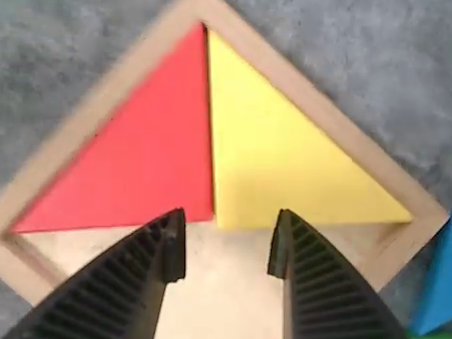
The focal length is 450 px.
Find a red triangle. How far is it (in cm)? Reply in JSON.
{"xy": [143, 167], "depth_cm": 15.8}
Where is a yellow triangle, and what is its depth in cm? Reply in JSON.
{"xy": [275, 162], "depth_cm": 15.9}
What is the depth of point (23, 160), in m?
0.17
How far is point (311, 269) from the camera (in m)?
0.10
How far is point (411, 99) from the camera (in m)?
0.17
